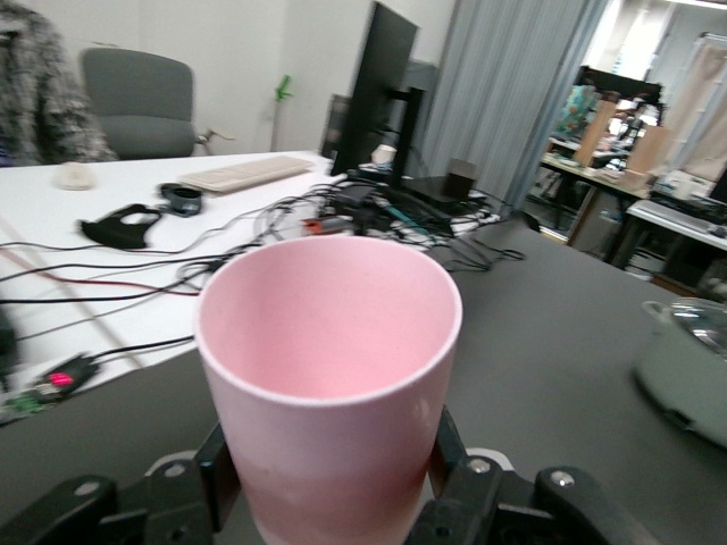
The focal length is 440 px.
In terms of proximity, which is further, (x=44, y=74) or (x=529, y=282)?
(x=44, y=74)

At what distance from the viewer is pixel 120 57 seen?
1.732m

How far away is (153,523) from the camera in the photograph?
0.284 feet

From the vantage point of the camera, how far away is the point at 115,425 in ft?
1.463

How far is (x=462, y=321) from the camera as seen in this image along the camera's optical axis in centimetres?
78.1

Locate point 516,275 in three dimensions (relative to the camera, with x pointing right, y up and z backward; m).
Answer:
(0.345, 0.005, -1.017)

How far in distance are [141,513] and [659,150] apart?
2821 millimetres

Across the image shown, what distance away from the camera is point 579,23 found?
1160 millimetres

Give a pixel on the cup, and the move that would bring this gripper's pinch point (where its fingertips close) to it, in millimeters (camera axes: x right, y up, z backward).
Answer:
[329, 375], offset (-3, 26, 2)

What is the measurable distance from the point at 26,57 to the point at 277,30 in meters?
1.511

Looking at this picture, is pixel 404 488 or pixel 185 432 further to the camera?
pixel 185 432

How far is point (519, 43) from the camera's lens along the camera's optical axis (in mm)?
2200

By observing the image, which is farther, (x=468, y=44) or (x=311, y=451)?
(x=468, y=44)

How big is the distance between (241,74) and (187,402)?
7.421 ft

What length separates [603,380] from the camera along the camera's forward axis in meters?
0.720

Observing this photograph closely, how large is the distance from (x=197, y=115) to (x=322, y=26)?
0.820m

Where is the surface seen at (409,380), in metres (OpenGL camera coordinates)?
(0.008, -0.021, -0.088)

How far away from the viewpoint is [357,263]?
0.143 metres
